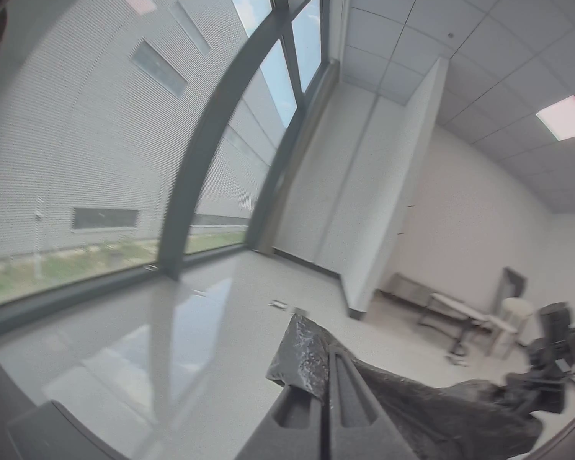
> I want the one farther from the camera, point x=216, y=240 or point x=433, y=159.
[A] point x=433, y=159
[B] point x=216, y=240
[A] point x=433, y=159
> Do you think point x=487, y=276 or point x=195, y=281 is closer to the camera?
[A] point x=195, y=281
[B] point x=487, y=276
[A] point x=195, y=281
> Estimate depth: point x=431, y=340.
[A] 87 cm
[B] 51 cm
[C] 149 cm
[C] 149 cm
> How far is point x=240, y=226 from me, looking through this camera?
[A] 375 cm
[B] 241 cm
[B] 241 cm
> Point x=419, y=354 closer than 200 cm to the lens?
[A] Yes
[B] No
[A] Yes
